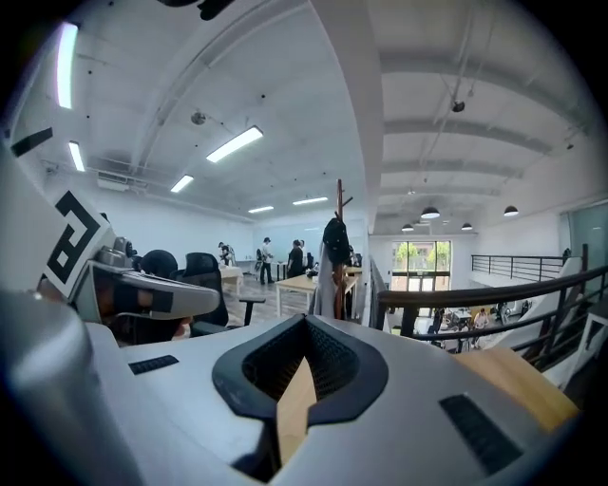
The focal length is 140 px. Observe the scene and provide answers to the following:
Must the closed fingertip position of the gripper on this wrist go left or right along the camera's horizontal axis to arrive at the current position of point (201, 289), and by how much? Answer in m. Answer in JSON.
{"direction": "left", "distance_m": 0.096}

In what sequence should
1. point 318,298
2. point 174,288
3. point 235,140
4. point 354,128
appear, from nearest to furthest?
point 174,288 → point 318,298 → point 235,140 → point 354,128

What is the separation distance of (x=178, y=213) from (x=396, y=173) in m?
6.80

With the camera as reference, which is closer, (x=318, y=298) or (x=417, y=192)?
(x=318, y=298)

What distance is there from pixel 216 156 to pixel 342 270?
8.369 ft

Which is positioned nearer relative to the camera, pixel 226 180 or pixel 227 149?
pixel 227 149

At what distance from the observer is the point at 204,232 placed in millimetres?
4477

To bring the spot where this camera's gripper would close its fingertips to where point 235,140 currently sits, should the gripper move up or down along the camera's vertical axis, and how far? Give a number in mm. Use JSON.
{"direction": "up", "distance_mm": 1537}

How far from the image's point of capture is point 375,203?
2.53 m

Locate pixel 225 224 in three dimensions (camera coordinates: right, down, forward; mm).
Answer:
(-3131, -814, 5191)

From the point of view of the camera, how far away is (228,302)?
2918 mm

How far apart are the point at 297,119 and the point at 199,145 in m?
2.26

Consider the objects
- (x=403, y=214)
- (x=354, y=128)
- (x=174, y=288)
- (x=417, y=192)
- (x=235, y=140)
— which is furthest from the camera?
(x=403, y=214)

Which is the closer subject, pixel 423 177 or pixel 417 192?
pixel 423 177

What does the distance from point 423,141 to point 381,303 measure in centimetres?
391.9

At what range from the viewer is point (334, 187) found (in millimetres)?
4881

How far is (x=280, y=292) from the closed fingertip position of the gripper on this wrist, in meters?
1.97

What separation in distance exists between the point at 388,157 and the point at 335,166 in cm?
144.7

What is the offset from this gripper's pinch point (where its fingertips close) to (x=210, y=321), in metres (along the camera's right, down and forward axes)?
(-0.746, 0.553, 0.832)

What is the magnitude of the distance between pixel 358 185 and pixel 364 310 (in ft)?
12.98

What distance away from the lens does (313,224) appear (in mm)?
5477

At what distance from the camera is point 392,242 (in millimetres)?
5925

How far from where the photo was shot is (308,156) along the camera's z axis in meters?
3.29

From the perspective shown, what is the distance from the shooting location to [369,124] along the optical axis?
831mm

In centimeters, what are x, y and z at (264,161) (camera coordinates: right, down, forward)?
(-107.9, -221.7, 341.9)

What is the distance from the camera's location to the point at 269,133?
2.46m

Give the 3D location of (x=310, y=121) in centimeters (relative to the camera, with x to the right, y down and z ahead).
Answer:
(9.4, -234.7, 220.6)
